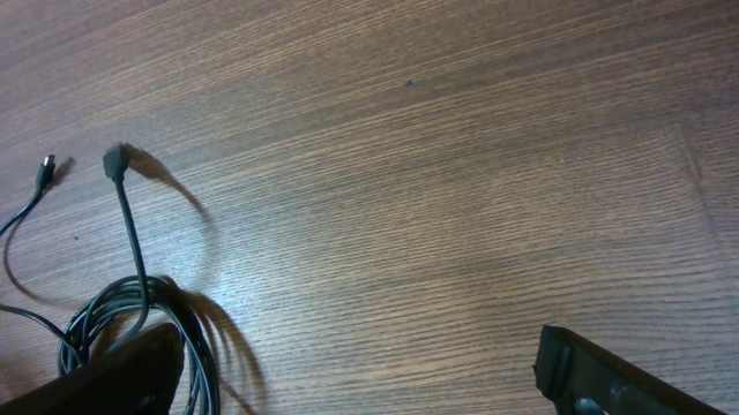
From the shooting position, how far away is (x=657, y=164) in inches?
7.24

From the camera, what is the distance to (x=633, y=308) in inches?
6.92

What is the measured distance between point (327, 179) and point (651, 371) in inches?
7.37

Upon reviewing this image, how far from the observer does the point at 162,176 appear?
252 millimetres

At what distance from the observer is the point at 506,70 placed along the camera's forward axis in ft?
0.688

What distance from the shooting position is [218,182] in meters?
0.241

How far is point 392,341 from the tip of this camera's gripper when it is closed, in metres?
0.111

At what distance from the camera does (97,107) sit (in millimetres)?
277

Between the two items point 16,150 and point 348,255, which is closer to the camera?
point 348,255

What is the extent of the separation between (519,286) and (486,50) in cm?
13.3

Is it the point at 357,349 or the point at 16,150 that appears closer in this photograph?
the point at 357,349

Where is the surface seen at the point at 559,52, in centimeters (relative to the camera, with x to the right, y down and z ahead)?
(10.7, -8.5, 20.5)

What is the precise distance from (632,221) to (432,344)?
0.116 meters

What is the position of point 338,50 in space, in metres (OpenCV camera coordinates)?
(-0.017, -0.099, 0.237)

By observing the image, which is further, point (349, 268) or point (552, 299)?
point (349, 268)

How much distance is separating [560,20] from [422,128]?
97mm

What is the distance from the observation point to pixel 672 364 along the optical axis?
0.168 meters

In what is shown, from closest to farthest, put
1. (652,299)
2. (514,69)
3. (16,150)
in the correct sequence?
(652,299)
(514,69)
(16,150)

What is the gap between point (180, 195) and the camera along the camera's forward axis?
0.807 ft

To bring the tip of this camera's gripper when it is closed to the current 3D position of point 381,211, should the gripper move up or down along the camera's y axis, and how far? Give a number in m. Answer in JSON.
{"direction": "up", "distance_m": 0.032}

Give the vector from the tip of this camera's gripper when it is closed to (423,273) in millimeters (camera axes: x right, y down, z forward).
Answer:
(31, 1, 106)

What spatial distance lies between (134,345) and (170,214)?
0.188 m

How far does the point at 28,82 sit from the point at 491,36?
13.95 inches

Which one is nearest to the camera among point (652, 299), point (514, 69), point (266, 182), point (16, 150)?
point (652, 299)

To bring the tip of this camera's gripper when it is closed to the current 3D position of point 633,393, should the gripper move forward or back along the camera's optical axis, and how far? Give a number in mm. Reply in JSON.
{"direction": "back", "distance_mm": 30}

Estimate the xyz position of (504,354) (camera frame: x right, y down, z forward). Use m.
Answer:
(0.069, 0.074, 0.185)

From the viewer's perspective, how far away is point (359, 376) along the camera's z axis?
0.200 metres
